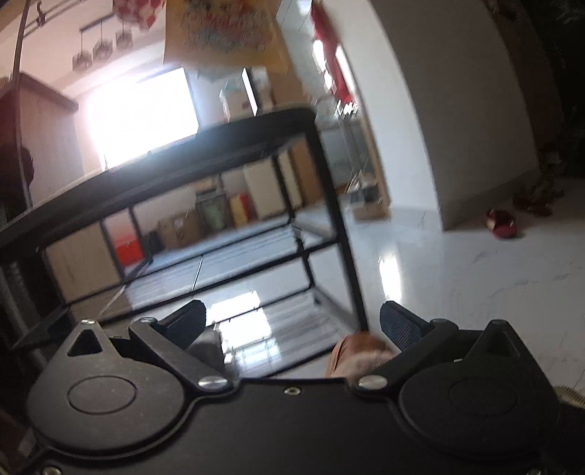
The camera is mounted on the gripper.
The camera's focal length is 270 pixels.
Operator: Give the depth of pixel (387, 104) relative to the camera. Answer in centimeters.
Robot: Somewhere near 101.8 cm.
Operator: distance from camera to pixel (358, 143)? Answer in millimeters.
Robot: That's 1479 mm.
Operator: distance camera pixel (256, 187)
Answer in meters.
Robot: Somewhere near 2.615 m.
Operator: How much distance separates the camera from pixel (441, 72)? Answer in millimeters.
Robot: 872 mm, roughly.
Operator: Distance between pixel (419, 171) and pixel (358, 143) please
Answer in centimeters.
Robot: That's roughly 56.8 cm.
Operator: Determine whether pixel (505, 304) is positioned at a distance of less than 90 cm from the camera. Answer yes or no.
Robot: yes
